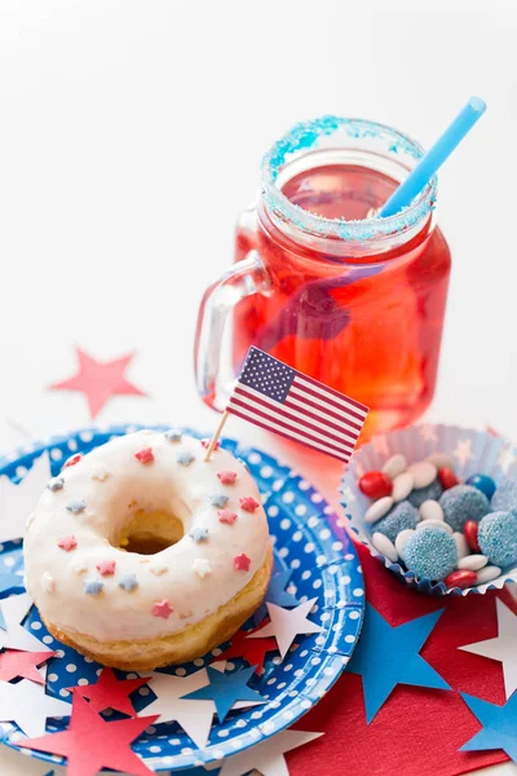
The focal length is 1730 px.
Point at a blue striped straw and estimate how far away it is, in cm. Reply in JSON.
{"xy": [433, 158], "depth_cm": 67.0}
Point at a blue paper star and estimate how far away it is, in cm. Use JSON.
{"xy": [392, 657], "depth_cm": 65.7}
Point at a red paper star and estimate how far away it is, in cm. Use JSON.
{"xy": [100, 380], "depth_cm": 75.8}
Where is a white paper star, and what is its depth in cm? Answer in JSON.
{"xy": [287, 625], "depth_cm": 66.1}
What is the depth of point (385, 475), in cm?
70.7
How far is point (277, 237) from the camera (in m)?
0.688
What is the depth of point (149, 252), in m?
0.815
